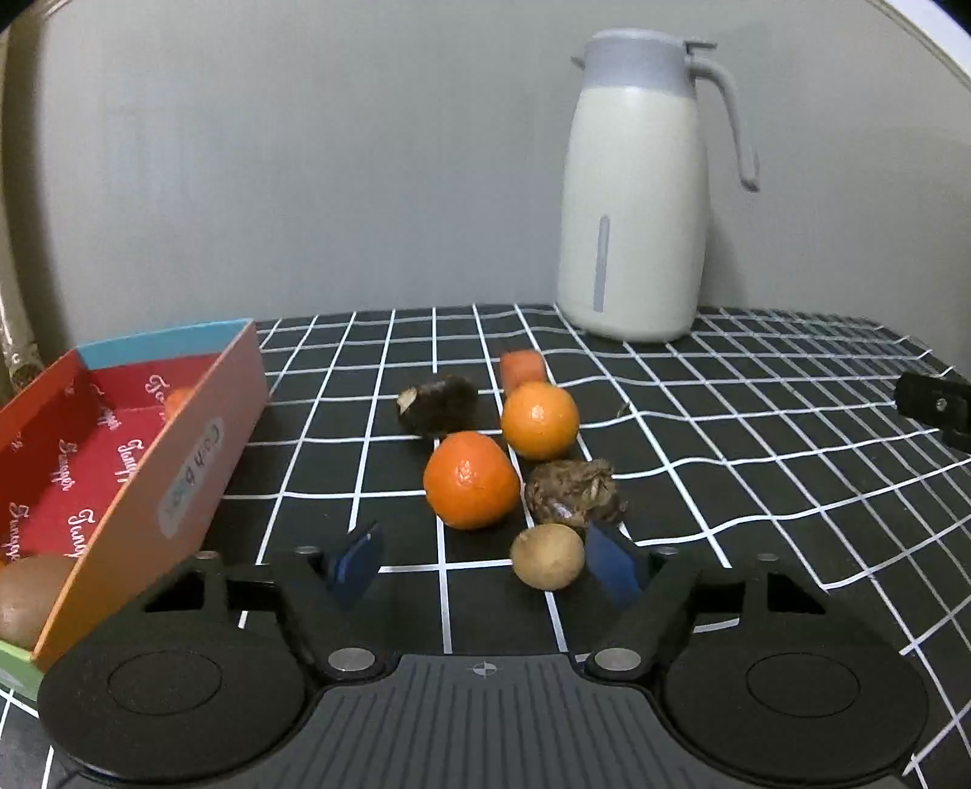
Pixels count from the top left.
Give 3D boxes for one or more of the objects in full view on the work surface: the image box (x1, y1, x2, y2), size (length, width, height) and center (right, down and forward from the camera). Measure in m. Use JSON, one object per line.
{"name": "small beige potato", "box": [510, 523, 585, 591], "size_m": [0.023, 0.020, 0.024], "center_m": [0.022, 0.061, 0.151]}

